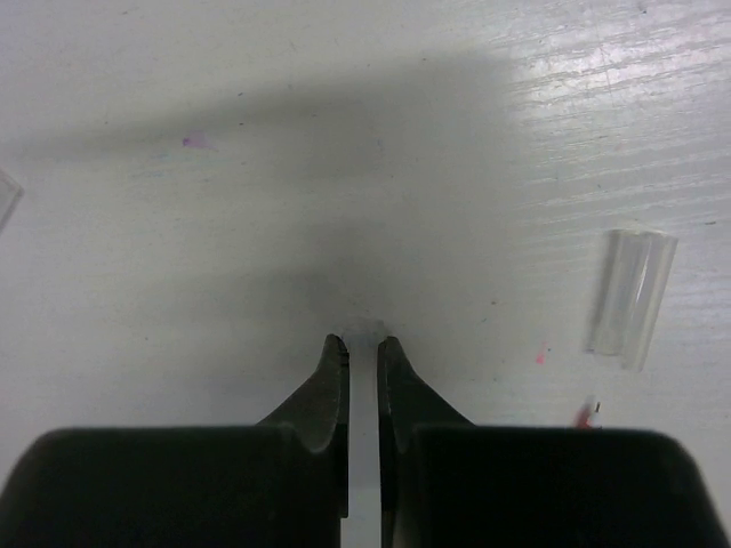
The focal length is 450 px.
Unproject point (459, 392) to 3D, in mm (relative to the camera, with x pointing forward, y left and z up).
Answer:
(152, -30, -39)

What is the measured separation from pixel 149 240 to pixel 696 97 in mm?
169

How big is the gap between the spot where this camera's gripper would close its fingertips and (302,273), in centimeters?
3.2

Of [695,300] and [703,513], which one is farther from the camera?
[695,300]

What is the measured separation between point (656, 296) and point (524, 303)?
0.037m

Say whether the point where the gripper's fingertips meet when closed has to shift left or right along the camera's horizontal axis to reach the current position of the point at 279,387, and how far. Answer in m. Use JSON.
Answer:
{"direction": "left", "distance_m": 0.032}

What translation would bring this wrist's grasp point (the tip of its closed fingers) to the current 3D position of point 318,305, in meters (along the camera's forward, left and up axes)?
(0.003, 0.016, 0.014)

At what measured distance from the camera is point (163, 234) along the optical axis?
6.04 inches

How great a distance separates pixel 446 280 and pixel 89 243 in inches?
5.00

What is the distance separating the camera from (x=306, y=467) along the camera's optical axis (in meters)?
0.044

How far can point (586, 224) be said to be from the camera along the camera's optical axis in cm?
12.7

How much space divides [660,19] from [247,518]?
5.40 inches

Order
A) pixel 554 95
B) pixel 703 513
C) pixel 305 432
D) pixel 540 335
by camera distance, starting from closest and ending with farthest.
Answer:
pixel 703 513, pixel 305 432, pixel 554 95, pixel 540 335

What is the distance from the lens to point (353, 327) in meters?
0.152

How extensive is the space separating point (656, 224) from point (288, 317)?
0.380 feet

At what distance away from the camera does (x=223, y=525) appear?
0.030 meters

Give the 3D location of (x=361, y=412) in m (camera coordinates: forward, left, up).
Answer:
(0.162, 0.004, -0.049)

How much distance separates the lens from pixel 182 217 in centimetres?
15.0

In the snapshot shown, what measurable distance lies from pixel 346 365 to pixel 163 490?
0.270 ft

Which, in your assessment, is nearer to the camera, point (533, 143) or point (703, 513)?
point (703, 513)

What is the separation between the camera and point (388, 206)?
0.136m

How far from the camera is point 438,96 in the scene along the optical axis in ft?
0.406

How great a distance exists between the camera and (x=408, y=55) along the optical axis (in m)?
0.122

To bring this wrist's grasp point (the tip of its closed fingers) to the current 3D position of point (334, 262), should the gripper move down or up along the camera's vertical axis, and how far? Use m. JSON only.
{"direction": "up", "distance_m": 0.028}

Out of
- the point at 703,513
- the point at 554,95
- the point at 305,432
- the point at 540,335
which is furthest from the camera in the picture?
the point at 540,335

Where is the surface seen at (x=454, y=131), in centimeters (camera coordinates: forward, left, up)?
(12.6, -2.3, 4.1)

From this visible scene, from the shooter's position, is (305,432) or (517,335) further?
(517,335)
